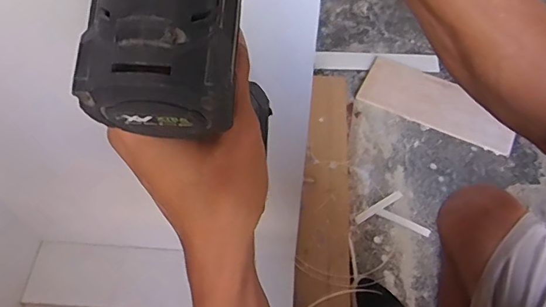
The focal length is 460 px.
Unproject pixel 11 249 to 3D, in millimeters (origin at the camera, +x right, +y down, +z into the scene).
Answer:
(-435, 160, 766)

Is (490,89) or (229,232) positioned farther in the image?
(490,89)

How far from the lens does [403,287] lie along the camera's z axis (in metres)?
0.935

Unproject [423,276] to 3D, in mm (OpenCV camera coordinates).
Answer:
(312, 255, 955)

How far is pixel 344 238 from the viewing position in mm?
937

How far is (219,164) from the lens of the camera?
23.3cm

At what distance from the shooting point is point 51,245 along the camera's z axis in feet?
2.644

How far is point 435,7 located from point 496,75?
72mm

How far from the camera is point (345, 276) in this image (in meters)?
0.877

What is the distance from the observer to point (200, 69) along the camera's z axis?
178 millimetres

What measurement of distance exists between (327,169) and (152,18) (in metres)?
0.858

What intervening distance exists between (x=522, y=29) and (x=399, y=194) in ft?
2.466

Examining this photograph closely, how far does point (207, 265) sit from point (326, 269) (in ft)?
2.215

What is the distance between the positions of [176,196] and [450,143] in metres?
1.015

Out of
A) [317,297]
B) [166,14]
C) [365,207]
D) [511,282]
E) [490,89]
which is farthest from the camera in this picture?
[365,207]

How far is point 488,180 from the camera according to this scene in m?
1.087

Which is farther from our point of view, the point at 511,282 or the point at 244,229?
the point at 511,282

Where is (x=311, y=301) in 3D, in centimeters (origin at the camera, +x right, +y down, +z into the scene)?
(7.1, 26.9, 83.8)

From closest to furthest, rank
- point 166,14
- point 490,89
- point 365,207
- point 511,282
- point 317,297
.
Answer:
point 166,14
point 490,89
point 511,282
point 317,297
point 365,207

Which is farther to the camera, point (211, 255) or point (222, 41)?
point (211, 255)

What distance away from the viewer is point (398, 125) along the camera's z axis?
3.781 ft

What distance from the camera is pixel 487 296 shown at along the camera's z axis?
0.510m

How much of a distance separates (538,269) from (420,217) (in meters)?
0.530
